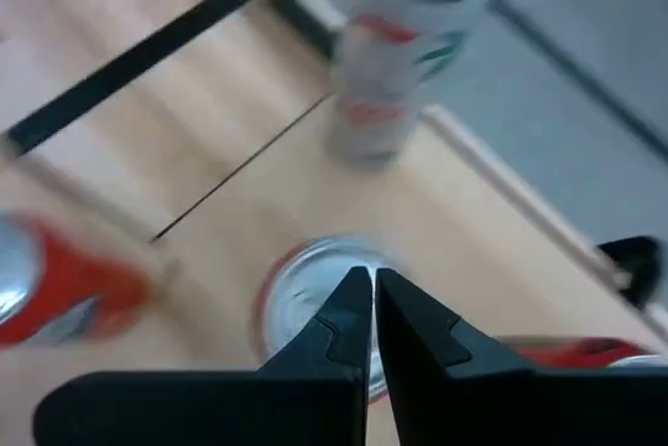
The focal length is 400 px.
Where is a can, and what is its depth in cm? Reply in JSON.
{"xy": [37, 292], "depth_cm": 17.6}
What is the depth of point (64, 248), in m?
0.193
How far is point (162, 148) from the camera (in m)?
0.322
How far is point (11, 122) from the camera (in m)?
0.316
